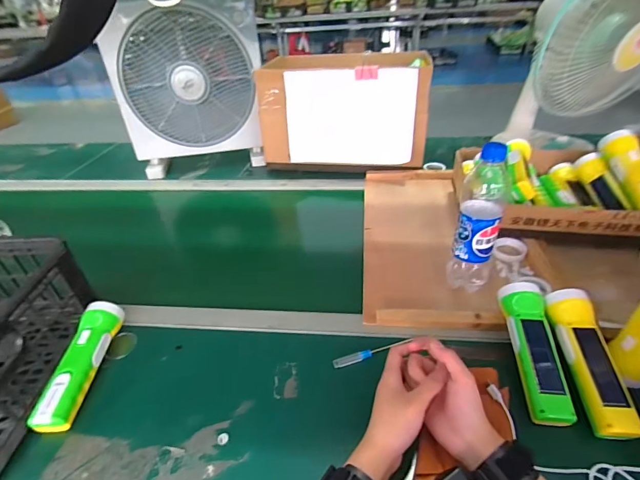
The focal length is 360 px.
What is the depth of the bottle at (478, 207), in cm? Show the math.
Edges: (498, 141), (462, 288)
True size ≈ 22.0 cm
Apparent size = √((498 − 462)² + (288 − 141)²) = 151 px
Depth = focal length × true size / apparent size = 360 × 22.0 / 151 = 52.5 cm
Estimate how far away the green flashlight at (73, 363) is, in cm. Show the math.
Edges: (110, 302), (44, 433)
True size ≈ 19.9 cm
Apparent size = √((110 − 44)² + (433 − 302)²) = 147 px
Depth = focal length × true size / apparent size = 360 × 19.9 / 147 = 48.7 cm
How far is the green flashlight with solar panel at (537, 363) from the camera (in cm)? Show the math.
Edges: (517, 282), (557, 426)
True size ≈ 18.9 cm
Apparent size = √((557 − 517)² + (426 − 282)²) = 149 px
Depth = focal length × true size / apparent size = 360 × 18.9 / 149 = 45.7 cm
